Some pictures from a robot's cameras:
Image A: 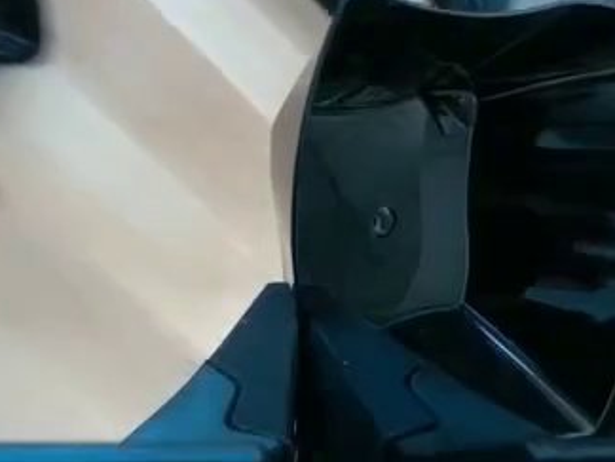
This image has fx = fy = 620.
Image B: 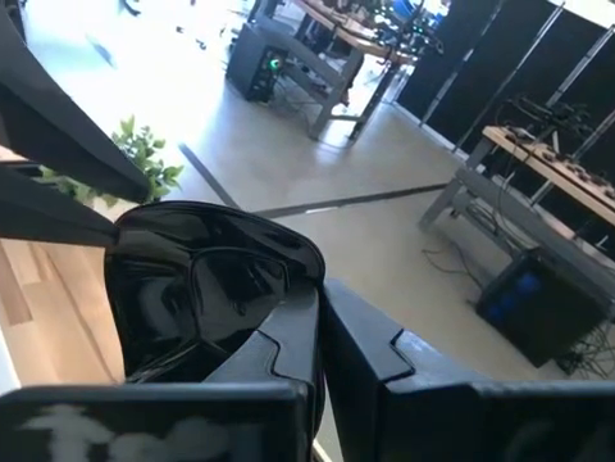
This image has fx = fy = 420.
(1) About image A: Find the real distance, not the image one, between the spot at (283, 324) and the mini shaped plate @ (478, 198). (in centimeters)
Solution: 9.5
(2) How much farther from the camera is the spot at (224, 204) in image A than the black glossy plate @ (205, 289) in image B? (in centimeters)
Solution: 11.9
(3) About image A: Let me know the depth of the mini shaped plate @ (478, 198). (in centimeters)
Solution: 16.6
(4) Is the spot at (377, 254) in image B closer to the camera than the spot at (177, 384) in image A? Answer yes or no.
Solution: no
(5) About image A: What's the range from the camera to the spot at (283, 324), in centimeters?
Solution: 8.8
